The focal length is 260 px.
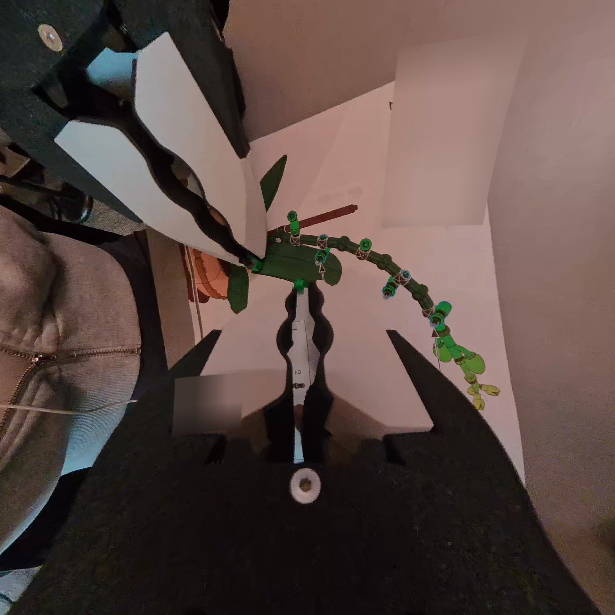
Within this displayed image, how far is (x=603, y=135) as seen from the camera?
9.8 cm

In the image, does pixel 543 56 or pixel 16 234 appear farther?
pixel 16 234

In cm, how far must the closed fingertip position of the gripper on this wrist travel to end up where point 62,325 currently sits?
24.6

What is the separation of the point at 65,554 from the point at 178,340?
0.502ft

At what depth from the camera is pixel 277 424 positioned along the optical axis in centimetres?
7.3

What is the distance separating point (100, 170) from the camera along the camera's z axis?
110 millimetres

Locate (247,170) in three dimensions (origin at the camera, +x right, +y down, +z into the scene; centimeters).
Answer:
(-2.6, -5.9, 11.2)

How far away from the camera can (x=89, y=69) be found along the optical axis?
98 mm

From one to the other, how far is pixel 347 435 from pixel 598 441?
11.3cm

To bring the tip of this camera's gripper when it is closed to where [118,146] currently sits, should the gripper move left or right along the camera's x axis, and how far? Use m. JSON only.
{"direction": "left", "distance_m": 0.075}

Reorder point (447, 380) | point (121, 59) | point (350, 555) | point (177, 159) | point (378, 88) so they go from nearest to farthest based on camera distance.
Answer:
point (350, 555) < point (447, 380) < point (121, 59) < point (378, 88) < point (177, 159)

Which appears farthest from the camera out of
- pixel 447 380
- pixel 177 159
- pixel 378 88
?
pixel 177 159

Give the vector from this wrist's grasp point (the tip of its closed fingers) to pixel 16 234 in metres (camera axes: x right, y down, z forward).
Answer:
(-0.248, -0.052, 0.077)

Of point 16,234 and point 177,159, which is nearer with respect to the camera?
point 177,159

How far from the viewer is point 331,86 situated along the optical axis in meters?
0.14

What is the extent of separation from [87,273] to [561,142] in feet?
1.26

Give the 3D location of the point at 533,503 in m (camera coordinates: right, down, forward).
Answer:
(0.099, 0.086, 0.113)

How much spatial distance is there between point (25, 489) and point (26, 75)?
0.885 ft

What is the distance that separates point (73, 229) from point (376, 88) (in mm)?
481

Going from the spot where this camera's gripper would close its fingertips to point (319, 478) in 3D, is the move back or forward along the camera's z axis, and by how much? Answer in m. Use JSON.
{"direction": "back", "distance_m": 0.093}

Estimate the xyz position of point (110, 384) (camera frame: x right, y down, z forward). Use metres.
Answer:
(-0.206, 0.081, 0.270)

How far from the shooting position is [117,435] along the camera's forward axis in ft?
0.20

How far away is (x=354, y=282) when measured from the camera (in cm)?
13.7

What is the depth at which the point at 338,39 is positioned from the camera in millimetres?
132

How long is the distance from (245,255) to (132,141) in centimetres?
6.8

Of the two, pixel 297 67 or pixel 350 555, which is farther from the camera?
pixel 297 67

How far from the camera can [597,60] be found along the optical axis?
9.7 cm
